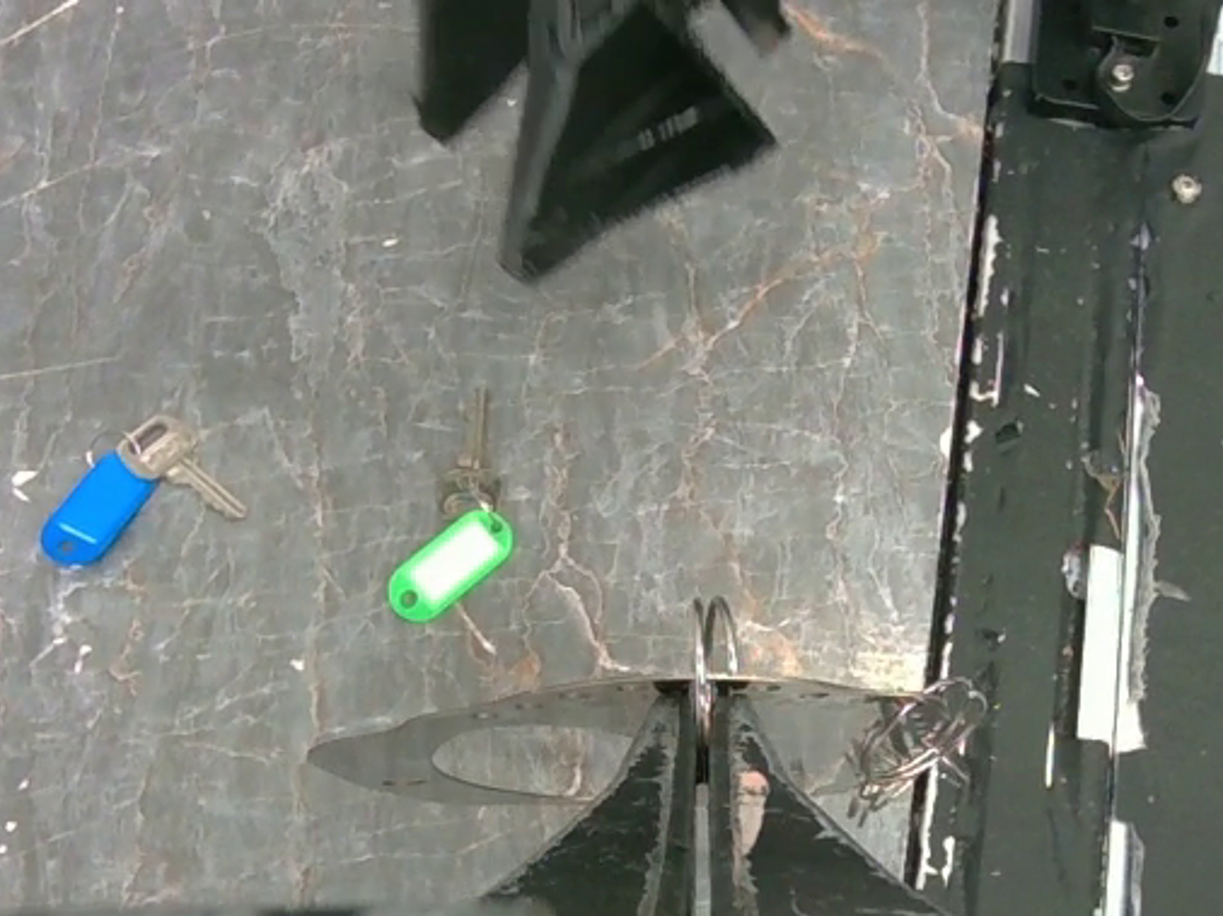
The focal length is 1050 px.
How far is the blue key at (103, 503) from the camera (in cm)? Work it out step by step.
Physical size: about 3.9 cm
Edges: (56, 560), (131, 471)
Size in the image = sqrt((131 - 56)^2 + (560 - 471)^2) = 116 px
Distance = focal length * physical size / size in the image = 1050 * 3.9 / 116 = 35.3 cm
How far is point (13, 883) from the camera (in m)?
0.333
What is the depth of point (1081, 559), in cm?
37.0
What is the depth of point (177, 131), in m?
0.420
